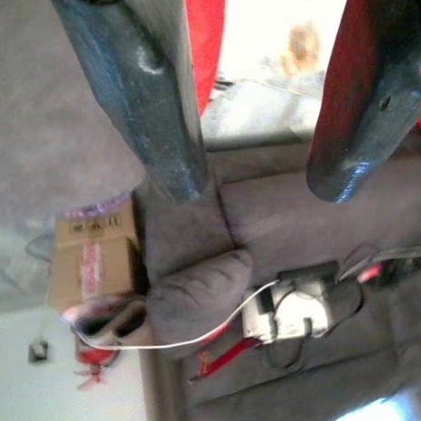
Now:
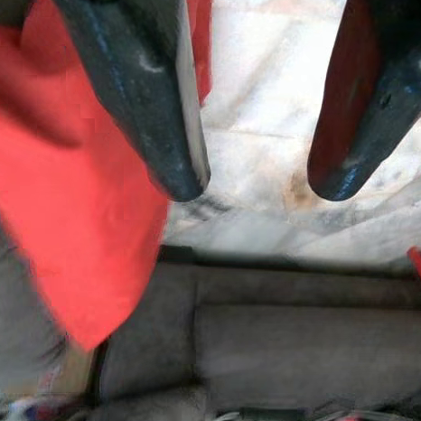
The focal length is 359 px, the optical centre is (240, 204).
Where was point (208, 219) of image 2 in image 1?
[212, 98]
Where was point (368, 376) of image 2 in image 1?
[390, 215]
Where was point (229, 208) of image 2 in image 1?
[232, 81]
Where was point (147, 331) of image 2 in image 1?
[180, 214]
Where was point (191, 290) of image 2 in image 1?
[211, 173]
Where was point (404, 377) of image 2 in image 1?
[420, 210]
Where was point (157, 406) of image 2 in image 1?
[211, 271]
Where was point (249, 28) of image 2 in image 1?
out of view
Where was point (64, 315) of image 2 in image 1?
hidden
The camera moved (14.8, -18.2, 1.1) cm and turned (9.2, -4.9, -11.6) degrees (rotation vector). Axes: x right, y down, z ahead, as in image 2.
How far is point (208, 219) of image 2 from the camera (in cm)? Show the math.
Match in image 1: (212, 98)
Lens distortion: small
Without the rotation = (212, 98) rotated by (-9.2, 4.9, 11.6) degrees = (258, 158)
Disparity in y = 158 - 219 = -61 px
Pixels from centre = 158 - 204 = -46 px
Depth = (focal length * move down - pixels from centre * move ahead) / disparity = (359 * (-18.2) - (-46) * 1.1) / (-61) = (-6533.8 - (-50.6)) / (-61) = -6483.2 / (-61) = 106.3 cm
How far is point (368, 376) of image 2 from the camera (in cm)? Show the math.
Match in image 1: (390, 215)
Lens distortion: small
Without the rotation = (390, 215) rotated by (-9.2, 4.9, 11.6) degrees = (420, 310)
Disparity in y = 310 - 376 = -66 px
Pixels from centre = 310 - 204 = 106 px
Depth = (focal length * move down - pixels from centre * move ahead) / disparity = (359 * (-18.2) - 106 * 1.1) / (-66) = (-6533.8 - 116.6) / (-66) = -6650.4 / (-66) = 100.8 cm
